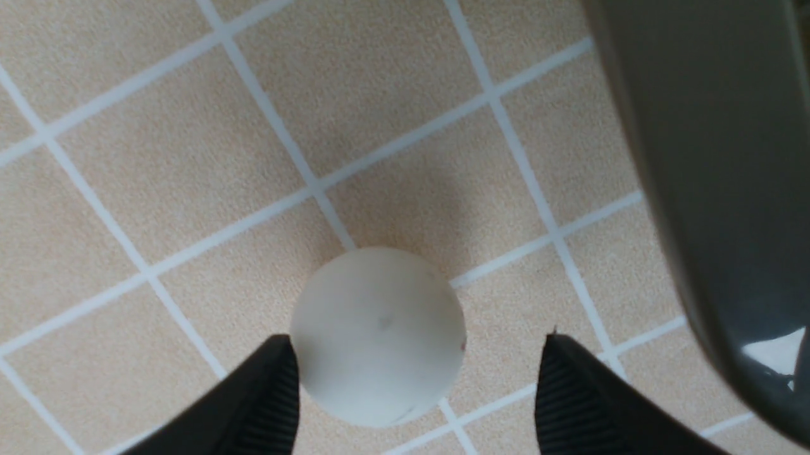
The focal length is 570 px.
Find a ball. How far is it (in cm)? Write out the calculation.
Location: (378, 332)
Opposite edges: (359, 250), (399, 424)
Apparent size = √((399 − 359)² + (424 − 250)²) = 179 px
Physical size ≈ 3.6 cm
Depth = focal length × physical size / apparent size = 570 × 3.6 / 179 = 11.5 cm
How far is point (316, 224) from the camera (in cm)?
13.7
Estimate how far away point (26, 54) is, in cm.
12.2
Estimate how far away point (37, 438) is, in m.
0.151
